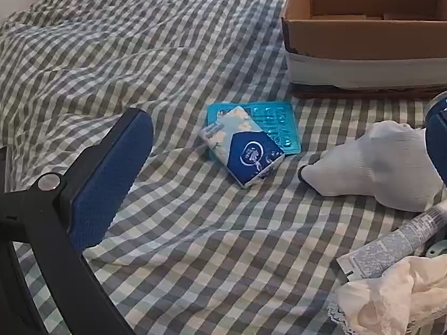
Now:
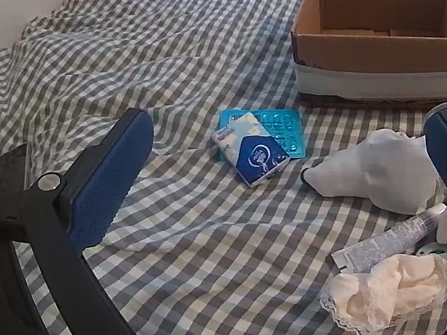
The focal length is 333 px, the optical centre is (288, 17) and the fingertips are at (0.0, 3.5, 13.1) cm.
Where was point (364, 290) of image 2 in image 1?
[376, 299]
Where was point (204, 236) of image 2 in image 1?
[197, 245]
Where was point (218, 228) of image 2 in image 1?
[212, 235]
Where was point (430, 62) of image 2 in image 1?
[430, 47]
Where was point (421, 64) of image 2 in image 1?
[422, 50]
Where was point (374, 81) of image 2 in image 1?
[370, 68]
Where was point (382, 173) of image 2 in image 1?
[385, 168]
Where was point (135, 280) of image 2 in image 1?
[126, 297]
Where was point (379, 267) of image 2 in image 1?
[390, 272]
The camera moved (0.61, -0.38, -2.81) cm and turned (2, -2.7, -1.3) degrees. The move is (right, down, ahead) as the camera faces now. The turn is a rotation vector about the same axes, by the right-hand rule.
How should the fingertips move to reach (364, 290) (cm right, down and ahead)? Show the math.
Match in image 1: (376, 299)
Lens distortion: too large to triangulate
Estimated depth ≈ 16.9 cm
Right of the camera ≈ 5.3 cm
Down from the camera ≈ 19.1 cm
Offset = (right, down, depth) - fingertips = (5.3, 19.1, 16.9) - (0.0, 3.5, 13.1) = (5.3, 15.6, 3.8) cm
Would the fingertips close on that exact spot? no
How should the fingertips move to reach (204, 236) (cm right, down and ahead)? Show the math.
Match in image 1: (197, 245)
Lens distortion: too large to triangulate
Estimated depth ≈ 22.0 cm
Right of the camera ≈ -6.8 cm
Down from the camera ≈ 17.7 cm
Offset = (right, down, depth) - fingertips = (-6.8, 17.7, 22.0) - (0.0, 3.5, 13.1) = (-6.8, 14.2, 8.9) cm
Would the fingertips close on that exact spot? no
